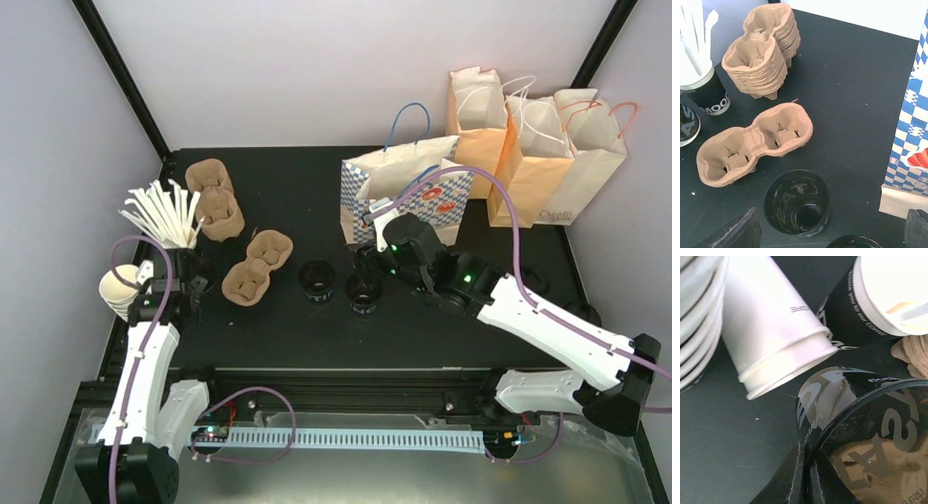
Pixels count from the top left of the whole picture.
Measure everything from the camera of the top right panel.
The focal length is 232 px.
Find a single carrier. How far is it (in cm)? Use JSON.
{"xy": [755, 144], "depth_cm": 40.6}
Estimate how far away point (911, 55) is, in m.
0.557
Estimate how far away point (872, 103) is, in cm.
48.9
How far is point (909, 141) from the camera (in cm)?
19.8
